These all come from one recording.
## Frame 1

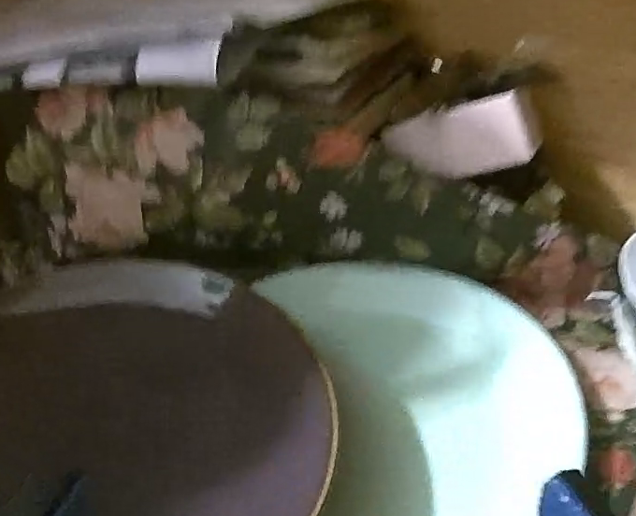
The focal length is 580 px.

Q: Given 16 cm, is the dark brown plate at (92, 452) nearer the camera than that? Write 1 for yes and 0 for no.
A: 0
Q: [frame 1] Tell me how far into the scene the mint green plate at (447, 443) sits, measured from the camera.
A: I'd say 21.9 cm.
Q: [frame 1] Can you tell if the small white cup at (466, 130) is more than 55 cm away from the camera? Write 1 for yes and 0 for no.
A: 0
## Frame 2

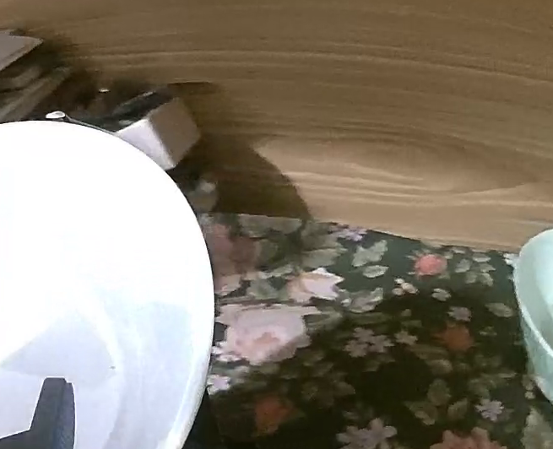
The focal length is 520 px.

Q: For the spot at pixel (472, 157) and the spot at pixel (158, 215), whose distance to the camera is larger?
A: The spot at pixel (472, 157) is further.
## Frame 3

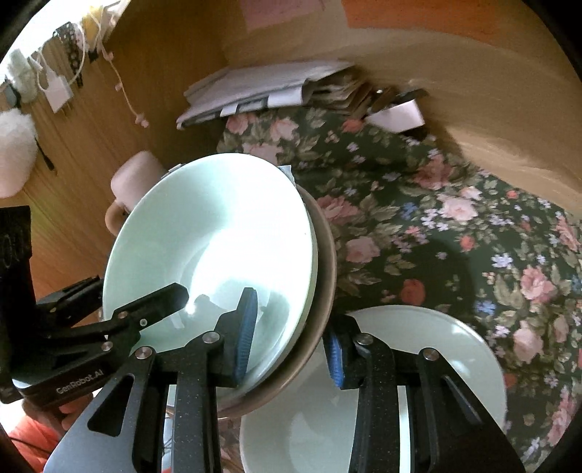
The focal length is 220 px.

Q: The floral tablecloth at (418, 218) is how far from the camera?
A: I'd estimate 21.8 cm.
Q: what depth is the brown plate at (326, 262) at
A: Looks like 10.1 cm.
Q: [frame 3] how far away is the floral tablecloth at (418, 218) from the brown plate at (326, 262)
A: Straight line: 17.8 cm.
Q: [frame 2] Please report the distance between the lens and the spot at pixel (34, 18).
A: The depth is 31.4 cm.
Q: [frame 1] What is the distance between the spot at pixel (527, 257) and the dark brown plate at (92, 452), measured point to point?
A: Close to 21.6 cm.
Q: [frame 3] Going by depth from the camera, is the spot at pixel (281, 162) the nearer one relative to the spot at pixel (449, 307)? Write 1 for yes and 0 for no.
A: 0
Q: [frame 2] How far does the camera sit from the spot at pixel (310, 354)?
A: Maybe 28.4 cm.
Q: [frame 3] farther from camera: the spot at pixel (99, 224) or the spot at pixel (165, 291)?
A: The spot at pixel (99, 224) is the more distant one.
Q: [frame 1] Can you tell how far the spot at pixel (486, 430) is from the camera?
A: Approximately 22.2 cm.
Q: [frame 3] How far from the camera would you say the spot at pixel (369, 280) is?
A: 19.9 cm from the camera.
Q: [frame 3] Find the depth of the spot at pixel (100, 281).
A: It's roughly 14.0 cm from the lens.
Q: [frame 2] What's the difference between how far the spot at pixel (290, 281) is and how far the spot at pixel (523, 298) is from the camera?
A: The spot at pixel (290, 281) sits 6.2 cm further back.
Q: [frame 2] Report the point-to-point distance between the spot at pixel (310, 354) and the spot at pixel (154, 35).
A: They're about 21.8 cm apart.
